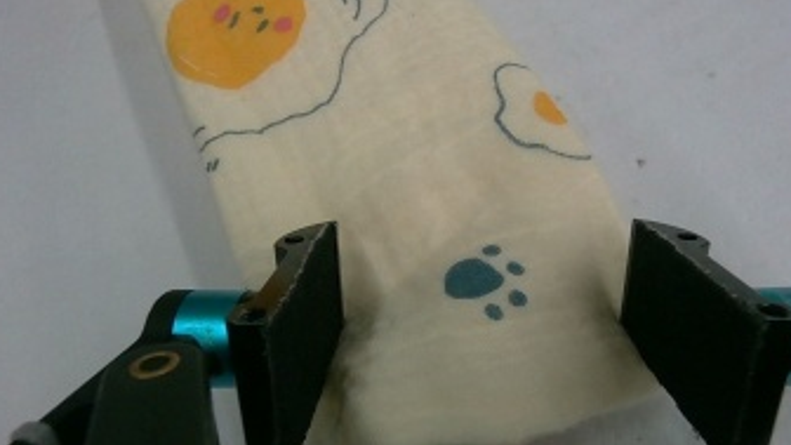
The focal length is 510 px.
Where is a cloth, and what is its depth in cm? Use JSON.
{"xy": [380, 125], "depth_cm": 10.8}
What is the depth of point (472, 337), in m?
0.088
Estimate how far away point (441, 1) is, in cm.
12.8
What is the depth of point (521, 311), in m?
0.090
